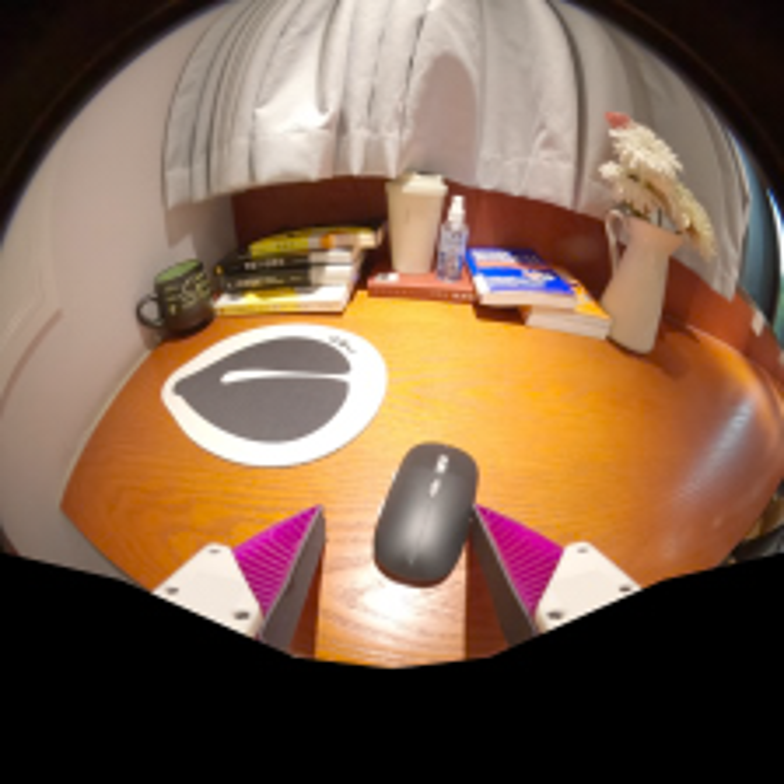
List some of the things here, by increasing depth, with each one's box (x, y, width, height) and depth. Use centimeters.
black computer mouse: [374, 444, 106, 140], 16.4 cm
white and gray mousepad: [161, 326, 227, 140], 29.1 cm
dark green mug: [136, 259, 78, 73], 33.3 cm
white tumbler: [385, 172, 63, 101], 37.8 cm
book: [522, 270, 90, 70], 38.2 cm
clear spray bottle: [438, 196, 31, 88], 40.0 cm
book: [248, 220, 137, 39], 40.6 cm
book: [466, 248, 108, 60], 41.2 cm
book: [217, 259, 143, 31], 41.3 cm
book: [214, 248, 150, 28], 42.0 cm
book: [368, 262, 108, 42], 44.7 cm

